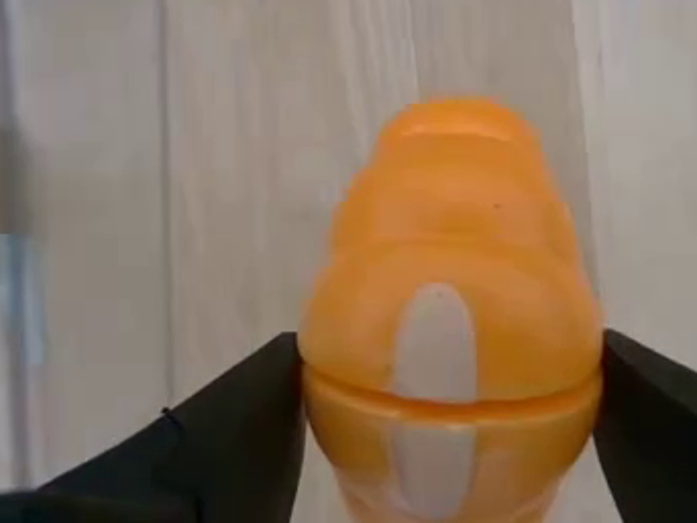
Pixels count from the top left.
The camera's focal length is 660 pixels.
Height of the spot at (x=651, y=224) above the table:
0.000 metres
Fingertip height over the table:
0.095 metres
